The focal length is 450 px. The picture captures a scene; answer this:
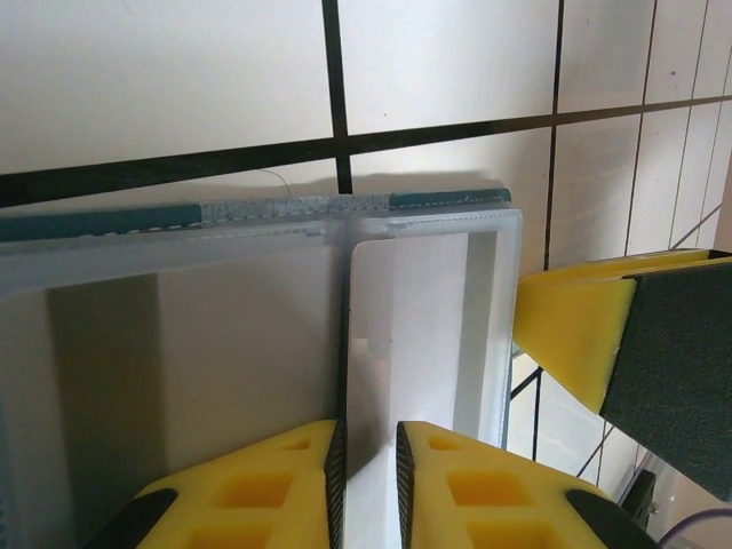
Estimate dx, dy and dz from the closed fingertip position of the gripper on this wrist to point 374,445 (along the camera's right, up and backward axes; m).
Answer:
(0.001, -0.001, -0.001)

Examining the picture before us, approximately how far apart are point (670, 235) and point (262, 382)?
333mm

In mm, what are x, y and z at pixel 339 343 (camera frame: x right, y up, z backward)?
(-5, -13, -89)

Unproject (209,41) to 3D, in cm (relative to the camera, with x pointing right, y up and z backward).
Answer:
(-2.4, 3.6, -7.0)

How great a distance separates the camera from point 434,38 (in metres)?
0.105

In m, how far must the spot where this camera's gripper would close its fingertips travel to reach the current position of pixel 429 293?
0.034

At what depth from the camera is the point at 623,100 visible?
0.201 m

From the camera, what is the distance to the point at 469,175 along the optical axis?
4.95 inches

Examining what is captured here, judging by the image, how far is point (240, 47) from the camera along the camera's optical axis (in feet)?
0.240

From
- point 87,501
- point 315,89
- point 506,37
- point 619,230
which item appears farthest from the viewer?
point 619,230

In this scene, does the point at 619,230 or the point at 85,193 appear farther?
the point at 619,230

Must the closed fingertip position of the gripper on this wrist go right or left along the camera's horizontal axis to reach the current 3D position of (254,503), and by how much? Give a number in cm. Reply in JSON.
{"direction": "left", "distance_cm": 1.9}

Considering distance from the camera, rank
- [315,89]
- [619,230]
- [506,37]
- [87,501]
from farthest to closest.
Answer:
[619,230], [506,37], [315,89], [87,501]

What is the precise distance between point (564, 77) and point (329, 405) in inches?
5.43

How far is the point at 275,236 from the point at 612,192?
0.632ft

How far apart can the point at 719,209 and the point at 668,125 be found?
0.254 meters

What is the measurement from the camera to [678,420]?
0.348 ft

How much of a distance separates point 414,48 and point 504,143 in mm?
48

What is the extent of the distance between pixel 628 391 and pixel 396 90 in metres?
0.091

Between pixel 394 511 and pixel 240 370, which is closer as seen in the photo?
pixel 240 370

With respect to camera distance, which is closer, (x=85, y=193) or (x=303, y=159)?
(x=85, y=193)

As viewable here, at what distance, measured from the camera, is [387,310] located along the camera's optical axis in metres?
0.089

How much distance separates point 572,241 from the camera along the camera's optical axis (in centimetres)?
18.8

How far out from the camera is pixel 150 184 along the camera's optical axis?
6.8 centimetres

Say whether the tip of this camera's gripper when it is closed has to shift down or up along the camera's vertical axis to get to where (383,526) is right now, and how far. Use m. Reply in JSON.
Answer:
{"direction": "down", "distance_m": 0.023}

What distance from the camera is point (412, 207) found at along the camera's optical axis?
107 mm

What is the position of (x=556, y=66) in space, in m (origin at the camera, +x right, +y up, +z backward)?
(0.064, 0.070, -0.150)
